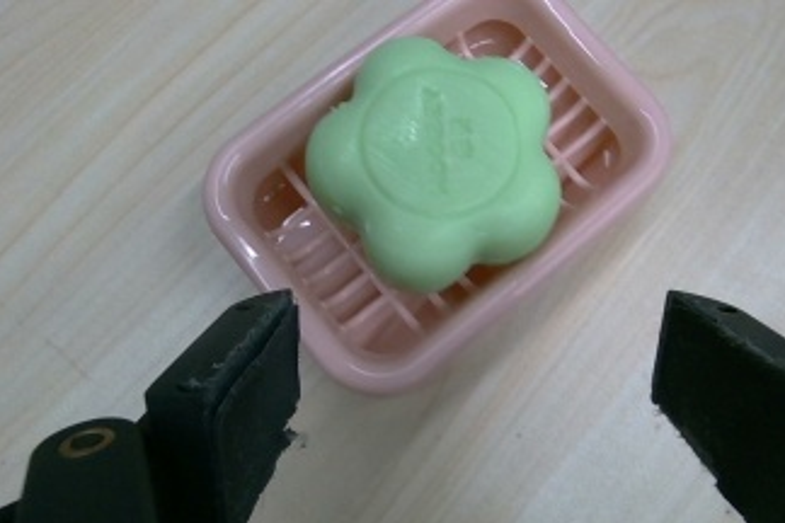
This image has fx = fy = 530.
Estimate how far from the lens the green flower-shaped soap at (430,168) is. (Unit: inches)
The depth is 5.0 inches.

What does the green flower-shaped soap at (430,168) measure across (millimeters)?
About 60 millimeters across.

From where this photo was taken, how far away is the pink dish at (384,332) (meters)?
Estimated at 0.156 meters.

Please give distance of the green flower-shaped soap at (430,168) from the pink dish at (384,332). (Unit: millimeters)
I'd say 53 millimeters.

